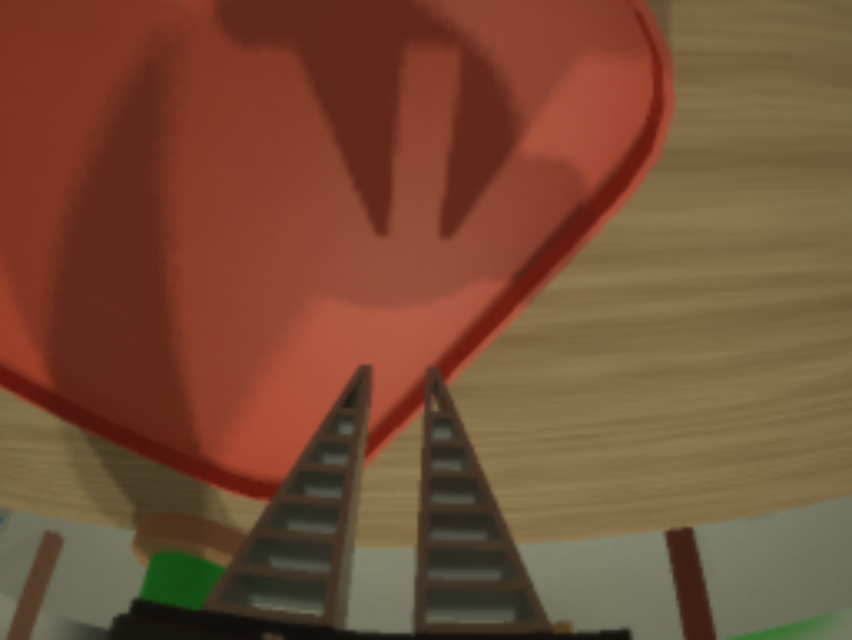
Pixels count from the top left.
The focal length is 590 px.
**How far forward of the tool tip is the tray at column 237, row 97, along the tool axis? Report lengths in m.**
approx. 0.03 metres

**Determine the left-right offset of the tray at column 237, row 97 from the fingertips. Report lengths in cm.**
left: 4 centimetres

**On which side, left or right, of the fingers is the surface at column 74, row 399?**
left

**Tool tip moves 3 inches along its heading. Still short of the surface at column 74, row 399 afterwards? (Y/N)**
N

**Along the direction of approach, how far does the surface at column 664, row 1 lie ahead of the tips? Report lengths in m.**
approx. 0.03 metres

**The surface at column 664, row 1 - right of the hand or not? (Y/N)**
Y

